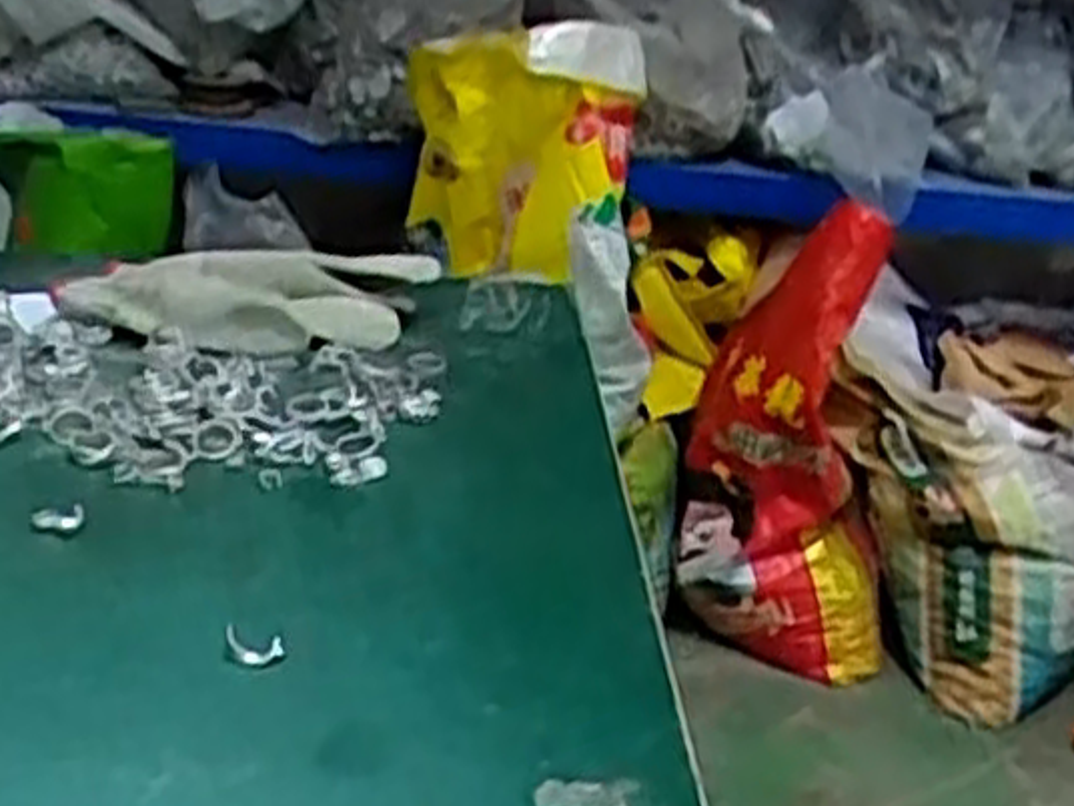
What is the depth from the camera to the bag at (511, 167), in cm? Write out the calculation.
Edges: (548, 23), (548, 283)
Actual size parallel to the image plane ≈ 31.3 cm
Size in the image = 283 − 23 = 260 px
Focal length ≈ 1420 px
Depth = focal length × actual size ÷ size in the image = 1420 × 31.3 ÷ 260 = 170.9 cm
